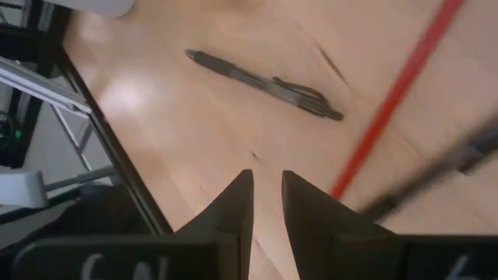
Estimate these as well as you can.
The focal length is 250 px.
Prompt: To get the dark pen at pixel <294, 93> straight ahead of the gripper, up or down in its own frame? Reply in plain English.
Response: To aim directly at the dark pen at pixel <294, 93>, the end effector must shift, in its own frame, up.

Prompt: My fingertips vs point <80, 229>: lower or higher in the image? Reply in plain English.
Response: The fingertips are higher in the image.

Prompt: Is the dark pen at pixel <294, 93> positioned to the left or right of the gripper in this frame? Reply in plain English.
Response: Relative to the end effector, the dark pen at pixel <294, 93> falls on the right.

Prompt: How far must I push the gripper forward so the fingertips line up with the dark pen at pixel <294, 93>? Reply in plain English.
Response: To be level with the dark pen at pixel <294, 93>, the gripper must still advance 75 mm.

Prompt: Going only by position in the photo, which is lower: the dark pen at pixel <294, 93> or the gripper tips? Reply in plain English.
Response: In the photo, the gripper tips appear lower than the dark pen at pixel <294, 93>.

